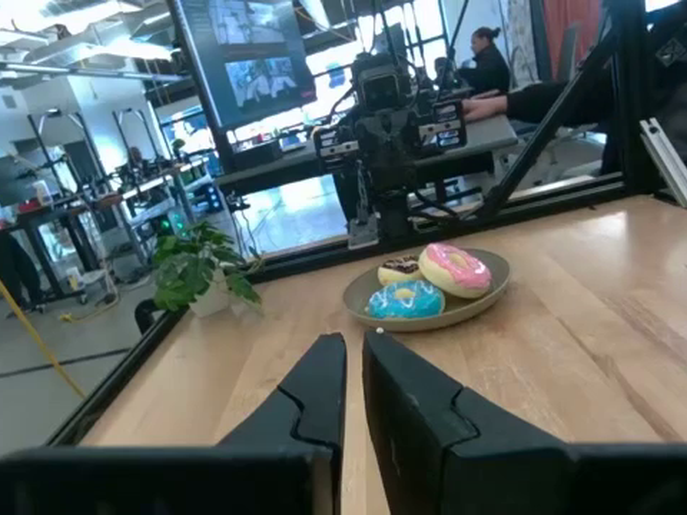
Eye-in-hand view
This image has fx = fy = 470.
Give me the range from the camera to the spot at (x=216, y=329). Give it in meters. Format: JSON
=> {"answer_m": 0.624}
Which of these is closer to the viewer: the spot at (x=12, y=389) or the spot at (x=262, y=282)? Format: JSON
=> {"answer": "spot at (x=262, y=282)"}
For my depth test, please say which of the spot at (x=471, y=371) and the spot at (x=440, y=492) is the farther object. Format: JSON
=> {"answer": "spot at (x=471, y=371)"}
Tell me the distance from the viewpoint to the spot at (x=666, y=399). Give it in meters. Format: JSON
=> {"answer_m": 0.323}
